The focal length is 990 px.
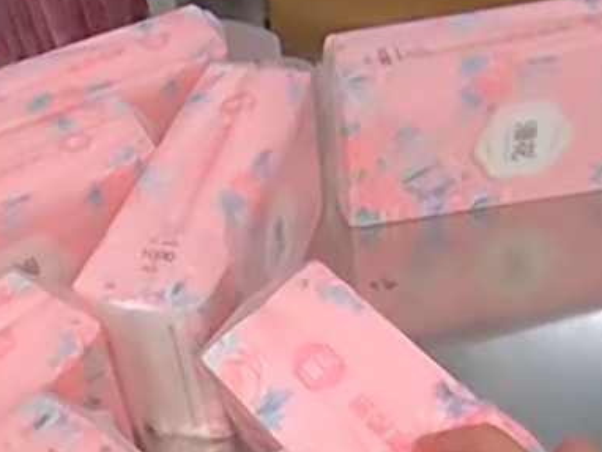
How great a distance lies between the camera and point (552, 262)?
0.816m

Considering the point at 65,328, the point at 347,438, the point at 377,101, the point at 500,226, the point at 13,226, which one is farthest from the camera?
the point at 500,226

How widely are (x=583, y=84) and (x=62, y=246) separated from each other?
39.1 cm

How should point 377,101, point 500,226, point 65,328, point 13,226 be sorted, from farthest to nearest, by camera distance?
point 500,226, point 377,101, point 13,226, point 65,328

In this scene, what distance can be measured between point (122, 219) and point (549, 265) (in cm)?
36.7

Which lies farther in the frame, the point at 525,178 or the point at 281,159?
the point at 525,178

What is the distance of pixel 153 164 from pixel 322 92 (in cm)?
15.0

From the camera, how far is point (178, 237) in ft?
2.017

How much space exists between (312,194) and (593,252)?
0.749 ft

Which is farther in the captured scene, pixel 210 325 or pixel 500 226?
pixel 500 226

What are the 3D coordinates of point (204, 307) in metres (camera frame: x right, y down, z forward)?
(-0.057, 0.048, 0.574)

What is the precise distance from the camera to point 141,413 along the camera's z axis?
63.8cm

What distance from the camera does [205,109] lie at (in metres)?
0.715

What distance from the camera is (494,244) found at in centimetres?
82.2

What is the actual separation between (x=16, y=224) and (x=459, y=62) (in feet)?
1.110

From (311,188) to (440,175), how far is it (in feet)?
0.328

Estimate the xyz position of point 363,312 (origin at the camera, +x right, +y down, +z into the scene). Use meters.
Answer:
(0.033, 0.046, 0.525)

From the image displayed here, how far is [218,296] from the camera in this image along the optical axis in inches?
22.73

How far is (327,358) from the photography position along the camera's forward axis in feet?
1.677

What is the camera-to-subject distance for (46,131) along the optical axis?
710mm

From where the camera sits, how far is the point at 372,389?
1.651 ft

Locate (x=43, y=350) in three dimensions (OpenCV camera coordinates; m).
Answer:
(-0.148, 0.072, 0.555)

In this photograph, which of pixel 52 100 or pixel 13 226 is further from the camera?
pixel 52 100
